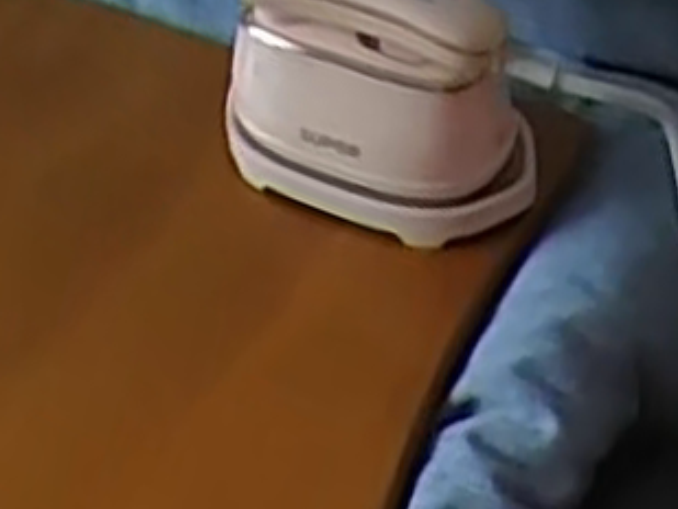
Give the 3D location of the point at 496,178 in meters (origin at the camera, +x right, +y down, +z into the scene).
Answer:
(0.074, -0.035, 0.731)

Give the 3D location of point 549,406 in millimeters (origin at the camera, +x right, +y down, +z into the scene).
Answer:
(88, 64, 654)

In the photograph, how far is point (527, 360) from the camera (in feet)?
2.196

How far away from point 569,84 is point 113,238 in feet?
0.729

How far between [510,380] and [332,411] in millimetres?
78

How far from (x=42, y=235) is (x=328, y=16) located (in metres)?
0.167

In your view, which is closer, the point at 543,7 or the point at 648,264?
the point at 648,264

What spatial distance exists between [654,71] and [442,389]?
218 mm

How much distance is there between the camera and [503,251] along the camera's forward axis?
719 mm

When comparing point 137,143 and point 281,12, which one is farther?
point 137,143

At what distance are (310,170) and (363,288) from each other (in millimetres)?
63

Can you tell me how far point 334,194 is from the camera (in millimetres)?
741

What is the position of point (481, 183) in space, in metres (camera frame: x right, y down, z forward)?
(0.066, -0.033, 0.722)

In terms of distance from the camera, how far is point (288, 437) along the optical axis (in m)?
0.674

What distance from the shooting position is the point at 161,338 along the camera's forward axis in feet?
2.289

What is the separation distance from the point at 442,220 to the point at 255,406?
122 millimetres

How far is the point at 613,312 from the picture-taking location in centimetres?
67.5

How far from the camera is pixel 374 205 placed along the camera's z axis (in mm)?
731

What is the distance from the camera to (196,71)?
0.823 m

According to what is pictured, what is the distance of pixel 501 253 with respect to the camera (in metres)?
0.719

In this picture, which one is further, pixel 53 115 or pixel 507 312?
pixel 53 115
